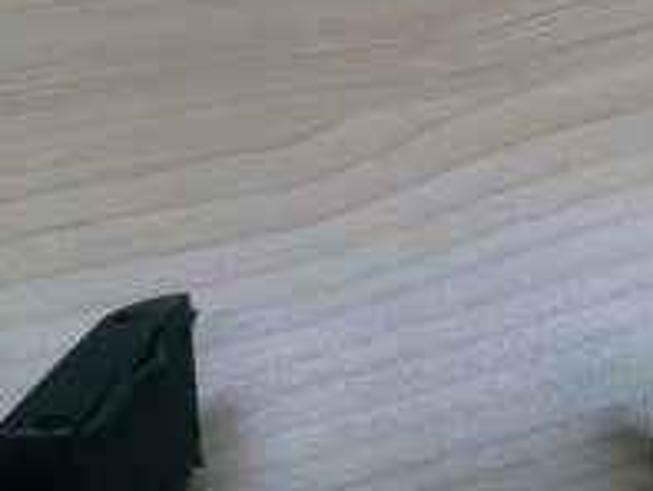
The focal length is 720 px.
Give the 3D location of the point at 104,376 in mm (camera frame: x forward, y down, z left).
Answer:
(76, 14, 23)

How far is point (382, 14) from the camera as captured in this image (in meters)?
0.17

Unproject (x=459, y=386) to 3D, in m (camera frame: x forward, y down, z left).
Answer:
(0.125, 0.025, -0.024)

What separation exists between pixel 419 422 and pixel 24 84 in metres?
0.11

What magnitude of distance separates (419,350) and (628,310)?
0.04 meters

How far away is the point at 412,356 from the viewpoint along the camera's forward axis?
0.13 meters

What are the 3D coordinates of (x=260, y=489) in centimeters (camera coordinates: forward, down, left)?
(11.7, 4.0, 1.1)

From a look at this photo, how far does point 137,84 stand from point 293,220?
0.156 feet

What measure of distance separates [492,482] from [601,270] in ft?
0.15

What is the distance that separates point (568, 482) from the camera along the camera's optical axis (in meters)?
0.12

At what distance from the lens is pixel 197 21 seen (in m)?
0.17

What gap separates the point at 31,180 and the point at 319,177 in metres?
0.06

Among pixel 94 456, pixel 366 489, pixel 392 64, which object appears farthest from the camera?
pixel 392 64

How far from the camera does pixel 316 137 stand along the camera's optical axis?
0.15m

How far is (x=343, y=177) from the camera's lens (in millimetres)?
146

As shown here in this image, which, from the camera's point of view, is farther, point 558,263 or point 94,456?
point 558,263

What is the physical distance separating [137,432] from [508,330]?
2.97 inches

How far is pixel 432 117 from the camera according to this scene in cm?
15.3

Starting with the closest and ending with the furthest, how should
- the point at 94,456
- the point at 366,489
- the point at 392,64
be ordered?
the point at 94,456 → the point at 366,489 → the point at 392,64

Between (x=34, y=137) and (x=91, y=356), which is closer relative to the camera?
(x=91, y=356)

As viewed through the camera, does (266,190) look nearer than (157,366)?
No

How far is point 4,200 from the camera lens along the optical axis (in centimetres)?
14.3

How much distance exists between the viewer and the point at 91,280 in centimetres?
13.4
